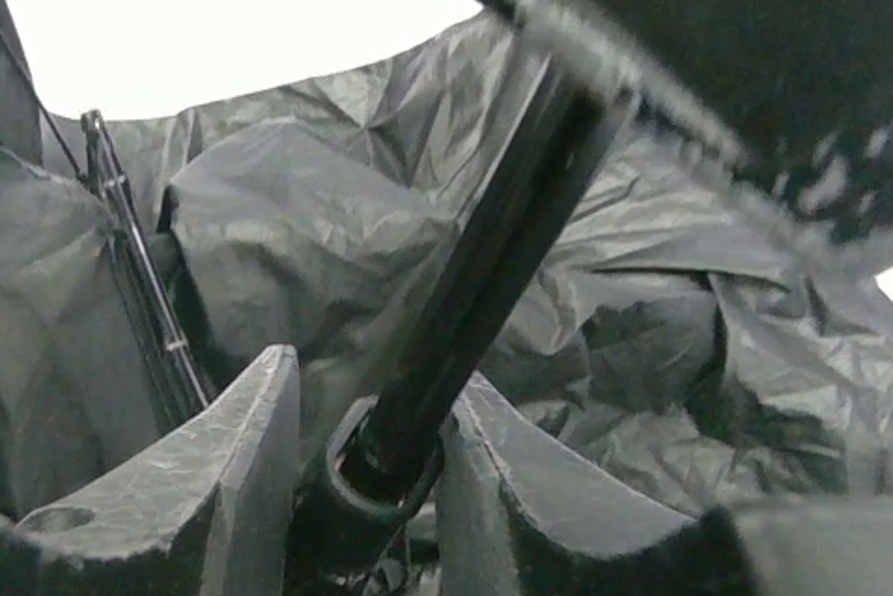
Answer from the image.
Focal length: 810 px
If the photo were cut along a vertical line running between the thin metal rib at (163, 307) and the shaft at (490, 256), which piece would hold the shaft at (490, 256), the left or right one? Right
From the camera's view, would pushing the thin metal rib at (163, 307) on its left side make it slide toward the shaft at (490, 256)? Yes
If the shaft at (490, 256) and the thin metal rib at (163, 307) were towed in a line straight toward the camera, would the thin metal rib at (163, 307) be in front? No
